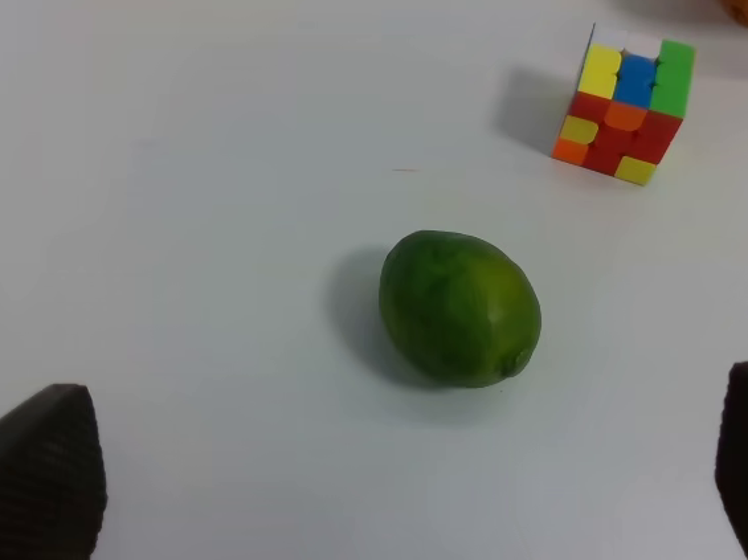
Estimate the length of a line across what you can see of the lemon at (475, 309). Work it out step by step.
True span ≈ 6.0 cm
Opposite edges: (379, 309), (539, 309)
Span in the image = 539 - 379 = 160 px
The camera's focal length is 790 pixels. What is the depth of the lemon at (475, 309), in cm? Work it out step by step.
Depth = focal length · true span / span in the image = 790 · 6.0 / 160 = 29.6 cm
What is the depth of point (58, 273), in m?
0.359
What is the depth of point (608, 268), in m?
0.352
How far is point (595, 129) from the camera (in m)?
0.361
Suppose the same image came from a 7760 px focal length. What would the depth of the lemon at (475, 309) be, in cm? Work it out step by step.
Depth = focal length · true span / span in the image = 7760 · 6.0 / 160 = 291.0 cm
